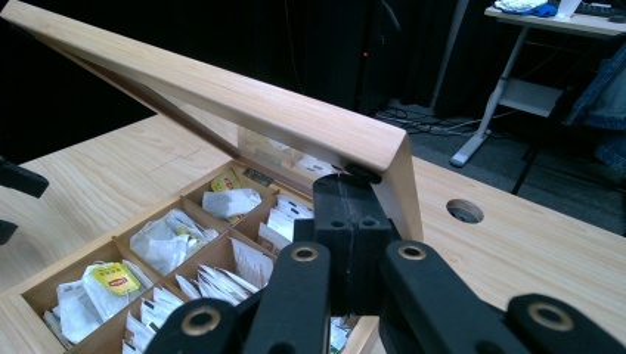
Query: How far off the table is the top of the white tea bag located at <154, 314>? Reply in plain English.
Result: Measured up from the table, the highest point of the white tea bag located at <154, 314> is at 2.8 inches.
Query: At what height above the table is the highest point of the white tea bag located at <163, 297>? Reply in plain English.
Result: The top of the white tea bag located at <163, 297> is 2.9 inches above the table.
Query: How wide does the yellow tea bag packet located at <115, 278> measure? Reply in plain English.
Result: The real-world width of the yellow tea bag packet located at <115, 278> is close to 0.8 inches.
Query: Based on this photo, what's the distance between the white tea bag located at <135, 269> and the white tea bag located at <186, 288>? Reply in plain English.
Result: Going straight from the white tea bag located at <135, 269> to the white tea bag located at <186, 288> covers 2.2 inches.
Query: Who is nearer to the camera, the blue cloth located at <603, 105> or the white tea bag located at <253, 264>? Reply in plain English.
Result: Between the blue cloth located at <603, 105> and the white tea bag located at <253, 264>, the one closer to the camera is the white tea bag.
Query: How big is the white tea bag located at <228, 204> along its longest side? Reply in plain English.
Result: The longest measurement of the white tea bag located at <228, 204> is around 2.2 inches.
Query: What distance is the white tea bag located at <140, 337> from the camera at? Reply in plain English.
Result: The white tea bag located at <140, 337> appears at a camera distance of 8.4 inches.
